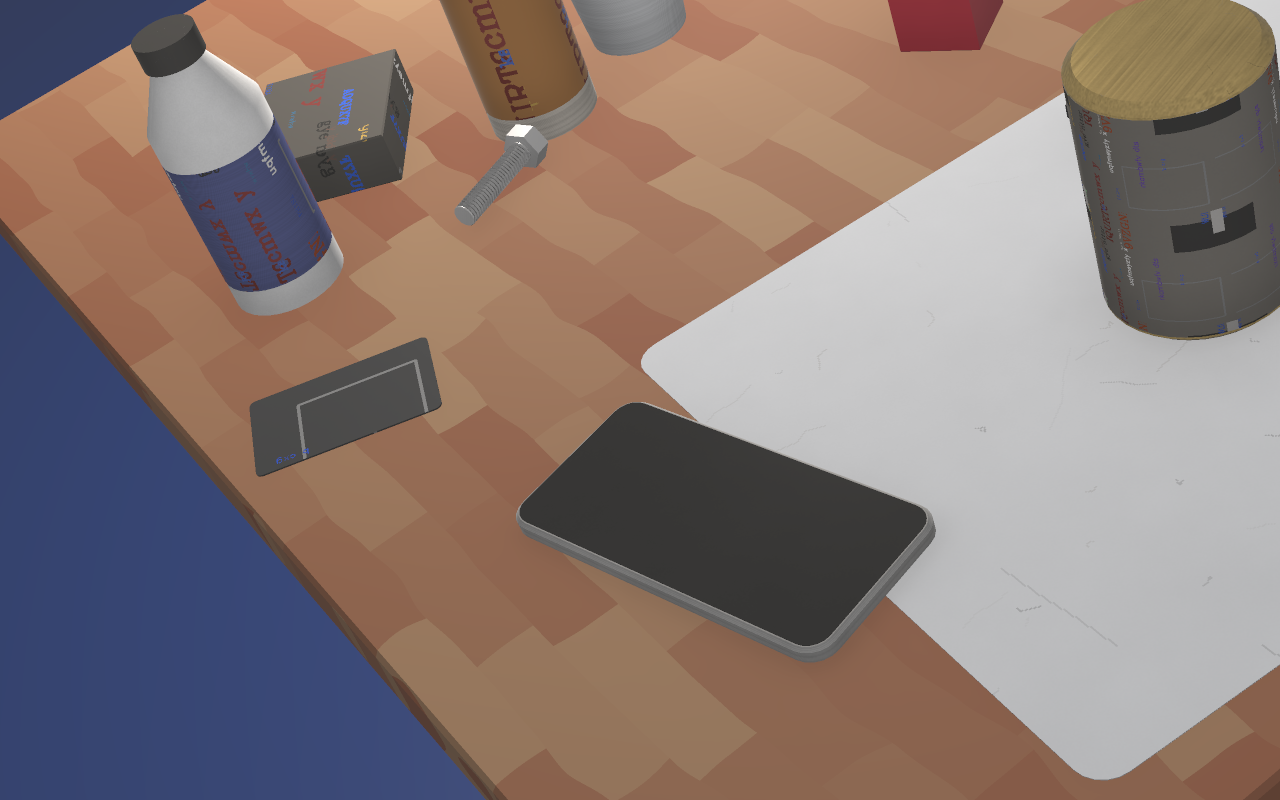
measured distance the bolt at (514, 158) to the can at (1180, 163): 37.1 centimetres.
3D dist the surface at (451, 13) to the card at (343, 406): 20.8 centimetres.
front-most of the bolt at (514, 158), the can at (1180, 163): The can.
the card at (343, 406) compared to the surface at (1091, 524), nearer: The surface at (1091, 524).
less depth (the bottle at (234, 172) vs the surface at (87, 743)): The bottle at (234, 172).
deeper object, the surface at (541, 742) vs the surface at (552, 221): The surface at (552, 221).
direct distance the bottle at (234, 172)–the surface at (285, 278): 6.2 centimetres.
